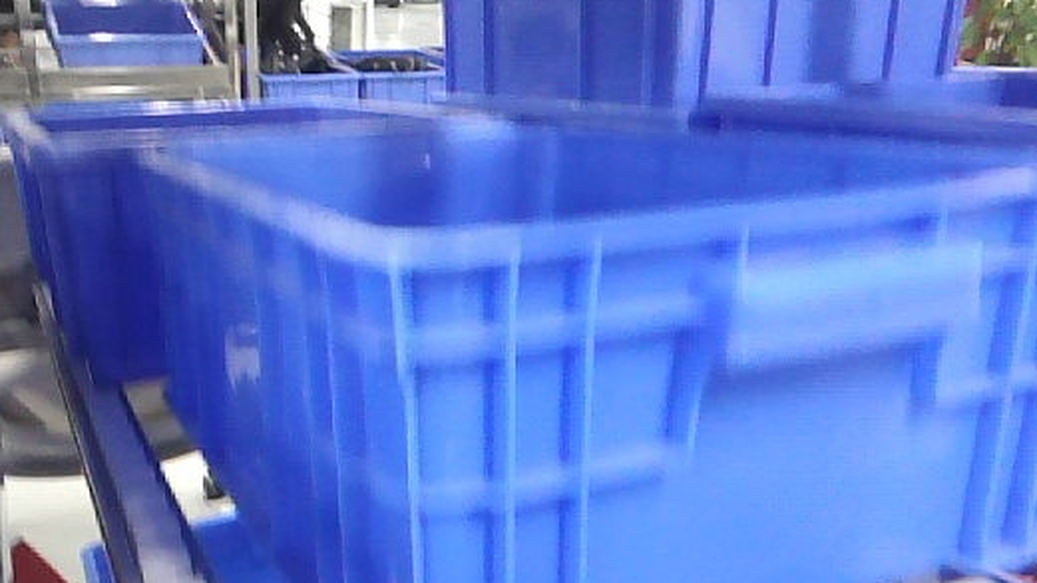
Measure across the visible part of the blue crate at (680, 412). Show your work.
Actual size: about 40.1 cm
Edges: (173, 386), (984, 428)
Size in the image = sqrt((984 - 173)^2 + (428 - 386)^2) = 812 px
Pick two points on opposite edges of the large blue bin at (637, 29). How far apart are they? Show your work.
Actual size: about 49.3 cm
Edges: (446, 29), (958, 29)
Size in the image = 958 - 446 = 512 px
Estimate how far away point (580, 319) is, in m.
0.282
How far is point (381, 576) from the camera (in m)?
0.313
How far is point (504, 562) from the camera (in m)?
0.303
